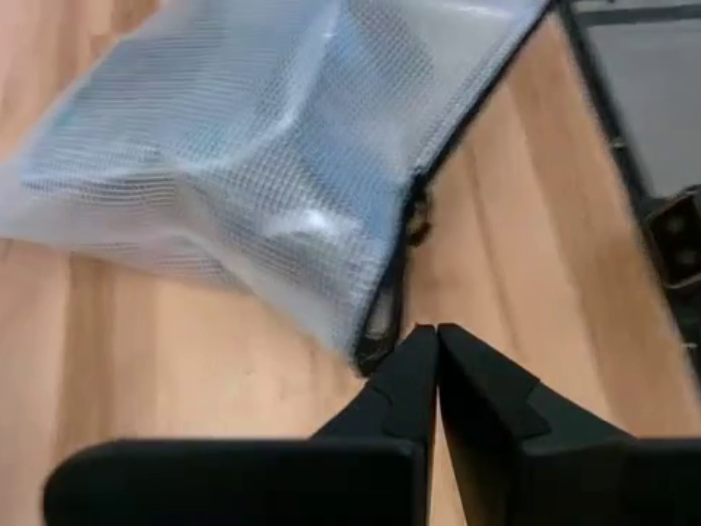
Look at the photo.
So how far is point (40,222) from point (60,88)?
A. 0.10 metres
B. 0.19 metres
A

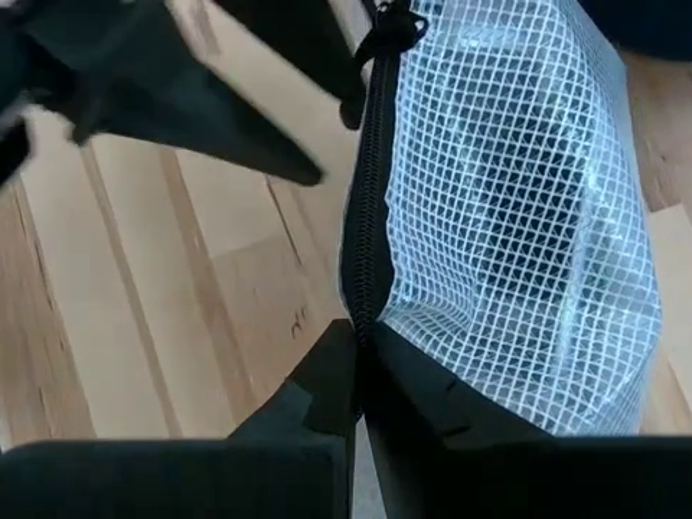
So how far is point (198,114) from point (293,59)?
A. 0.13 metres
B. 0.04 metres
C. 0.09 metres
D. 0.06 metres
D

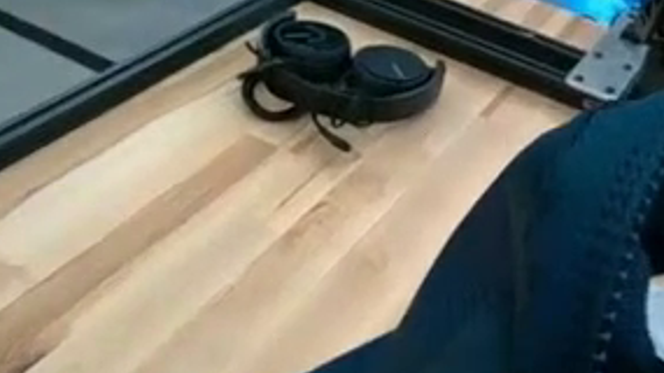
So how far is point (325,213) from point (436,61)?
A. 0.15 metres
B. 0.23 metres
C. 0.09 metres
B

